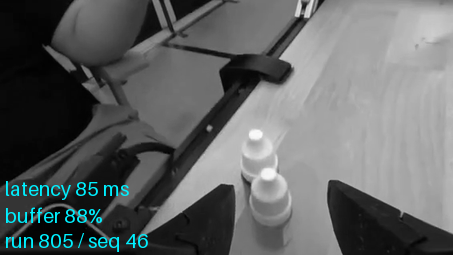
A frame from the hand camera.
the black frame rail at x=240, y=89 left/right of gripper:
Left.
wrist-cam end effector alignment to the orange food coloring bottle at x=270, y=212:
0.005m left and 0.005m down.
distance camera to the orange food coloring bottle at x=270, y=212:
0.102m.
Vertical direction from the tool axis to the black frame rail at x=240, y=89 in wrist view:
Up.
